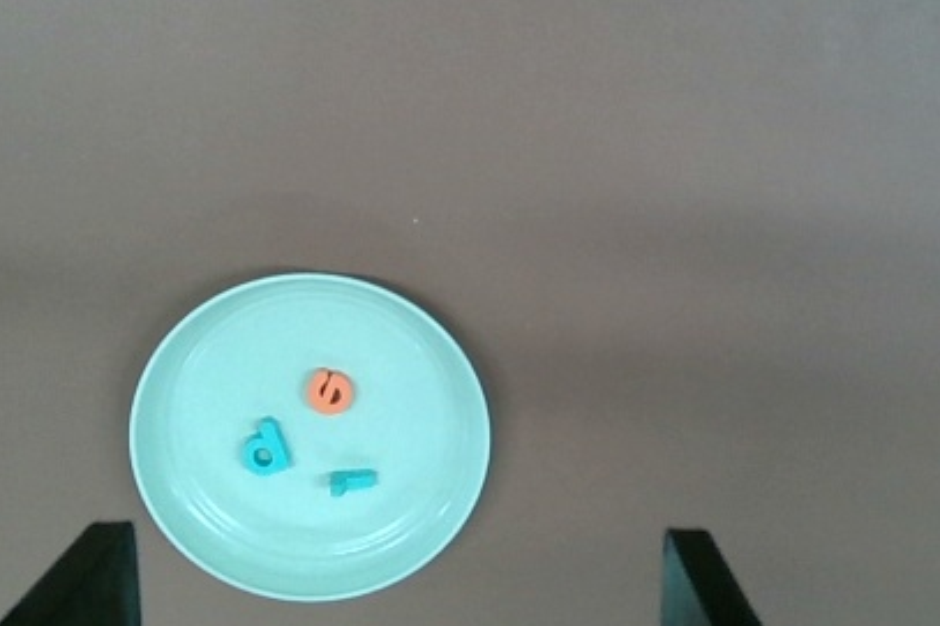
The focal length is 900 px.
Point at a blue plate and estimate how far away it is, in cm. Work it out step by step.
Pixel: (294, 502)
Edge pixels: (130, 436), (488, 436)
Size in the image = 488 − 130 = 358 px
Actual size ≈ 19.8 cm
Depth = focal length × actual size ÷ size in the image = 900 × 19.8 ÷ 358 = 49.8 cm
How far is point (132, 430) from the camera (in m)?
0.485
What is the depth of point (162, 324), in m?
0.500
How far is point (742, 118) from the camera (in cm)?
49.2
